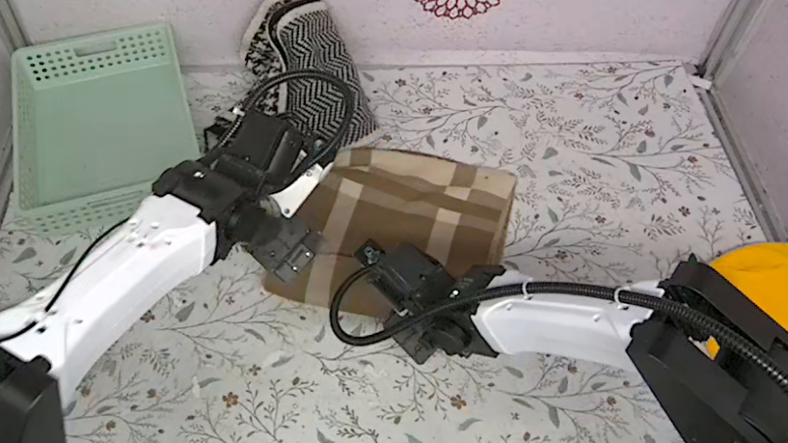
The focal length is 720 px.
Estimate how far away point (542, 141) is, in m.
1.149
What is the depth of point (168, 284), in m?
0.560
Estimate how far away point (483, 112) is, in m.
1.188
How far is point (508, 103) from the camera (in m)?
1.200
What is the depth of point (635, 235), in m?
1.041
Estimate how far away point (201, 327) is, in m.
0.946
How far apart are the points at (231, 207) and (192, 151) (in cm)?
44.7
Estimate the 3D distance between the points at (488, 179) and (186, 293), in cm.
46.7
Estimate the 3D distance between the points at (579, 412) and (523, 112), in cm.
49.2
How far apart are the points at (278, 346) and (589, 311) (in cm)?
47.8
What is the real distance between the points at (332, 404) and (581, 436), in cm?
29.9
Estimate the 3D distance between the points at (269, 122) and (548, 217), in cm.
55.1
